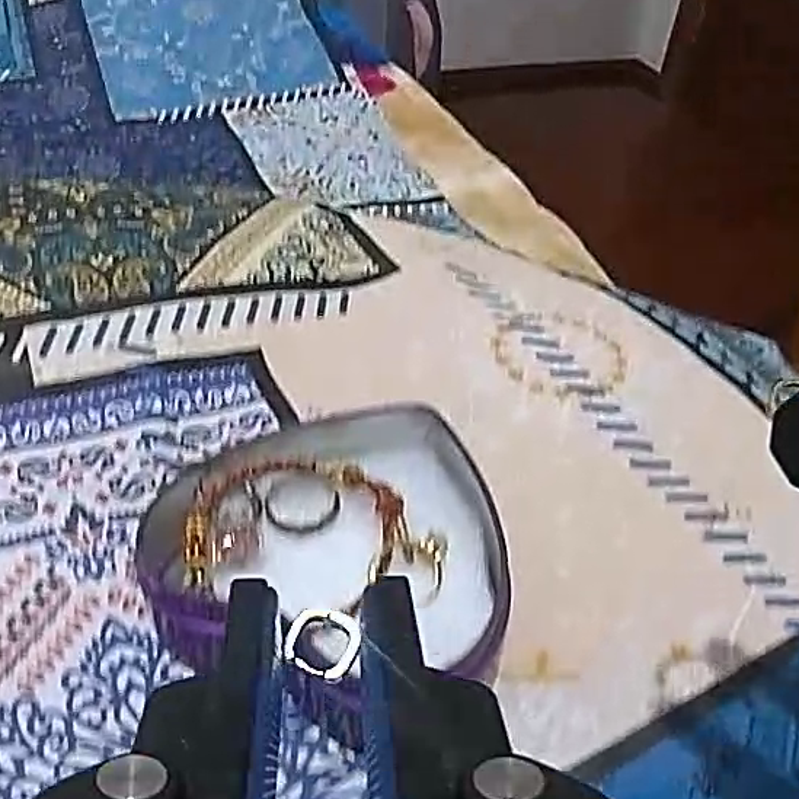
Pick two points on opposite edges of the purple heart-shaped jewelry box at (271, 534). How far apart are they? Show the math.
Real span ~ 9.7 cm
Endpoints: (140, 528), (505, 545)
Span in the image = sqrt((505 - 140)**2 + (545 - 528)**2) = 365 px
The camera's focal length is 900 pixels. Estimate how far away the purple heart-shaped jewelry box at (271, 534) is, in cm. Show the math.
Distance from the camera = focal length * real span / span in the image = 900 * 9.7 / 365 = 23.9 cm
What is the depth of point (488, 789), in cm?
7.7
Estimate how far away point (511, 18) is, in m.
1.888
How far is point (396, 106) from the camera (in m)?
0.700
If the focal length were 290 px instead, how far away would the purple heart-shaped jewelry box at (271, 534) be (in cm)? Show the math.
Distance from the camera = focal length * real span / span in the image = 290 * 9.7 / 365 = 7.7 cm
